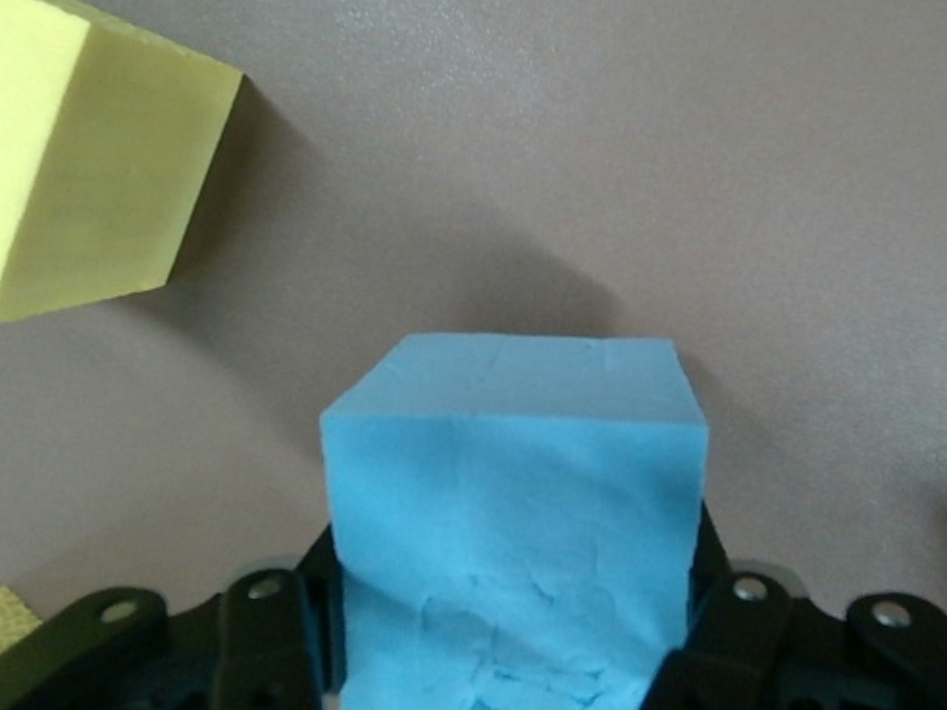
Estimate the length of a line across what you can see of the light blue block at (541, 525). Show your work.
Physical size: about 5.8 cm
Endpoints: (333, 525), (697, 525)
Size in the image = 697 - 333 = 364 px
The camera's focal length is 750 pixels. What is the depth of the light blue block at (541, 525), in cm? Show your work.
Distance = focal length * physical size / size in the image = 750 * 5.8 / 364 = 12.0 cm
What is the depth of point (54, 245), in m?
0.150
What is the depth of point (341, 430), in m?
0.115
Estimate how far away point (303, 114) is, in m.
0.194
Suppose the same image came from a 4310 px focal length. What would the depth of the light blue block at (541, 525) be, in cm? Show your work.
Distance = focal length * physical size / size in the image = 4310 * 5.8 / 364 = 68.7 cm
